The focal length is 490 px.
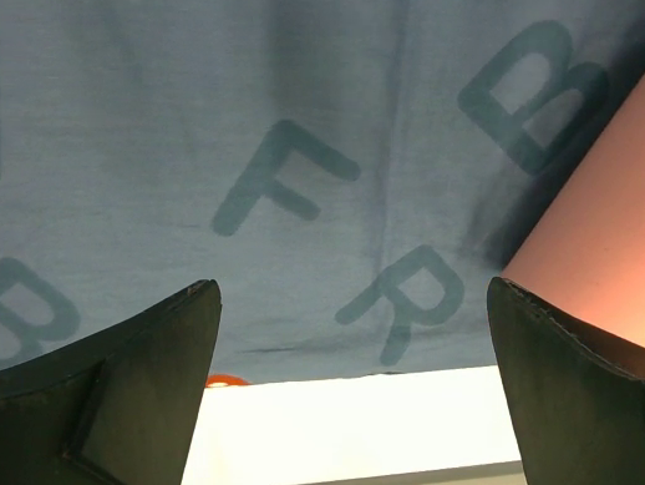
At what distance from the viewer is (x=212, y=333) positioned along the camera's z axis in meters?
0.145

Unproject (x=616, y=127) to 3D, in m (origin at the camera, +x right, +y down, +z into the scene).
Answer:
(0.108, -0.042, 0.170)

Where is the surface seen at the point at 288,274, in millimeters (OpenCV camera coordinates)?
(-15, 14, 215)

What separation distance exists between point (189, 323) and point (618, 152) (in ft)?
0.502

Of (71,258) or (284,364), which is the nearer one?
(71,258)

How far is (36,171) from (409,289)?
0.521 feet

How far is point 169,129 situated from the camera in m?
0.176

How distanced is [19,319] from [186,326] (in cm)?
13.3

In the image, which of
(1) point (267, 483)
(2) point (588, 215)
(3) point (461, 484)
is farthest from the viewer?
(3) point (461, 484)

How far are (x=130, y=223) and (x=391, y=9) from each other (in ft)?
0.416

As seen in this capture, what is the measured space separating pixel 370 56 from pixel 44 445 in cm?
14.6

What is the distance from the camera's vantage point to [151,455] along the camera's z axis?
0.340 ft

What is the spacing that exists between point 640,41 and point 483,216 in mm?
88

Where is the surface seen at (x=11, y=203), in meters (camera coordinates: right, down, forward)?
(-0.116, -0.015, 0.186)

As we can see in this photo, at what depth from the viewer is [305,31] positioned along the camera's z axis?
16.2cm

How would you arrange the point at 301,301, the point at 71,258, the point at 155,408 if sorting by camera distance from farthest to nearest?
the point at 301,301 > the point at 71,258 > the point at 155,408

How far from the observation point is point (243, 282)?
8.46 inches

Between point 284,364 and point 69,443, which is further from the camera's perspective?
point 284,364

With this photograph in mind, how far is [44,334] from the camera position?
22.0cm

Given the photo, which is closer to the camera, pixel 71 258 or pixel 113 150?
pixel 113 150

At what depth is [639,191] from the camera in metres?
0.156

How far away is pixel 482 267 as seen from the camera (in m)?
0.224

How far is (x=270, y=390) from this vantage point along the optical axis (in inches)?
10.04
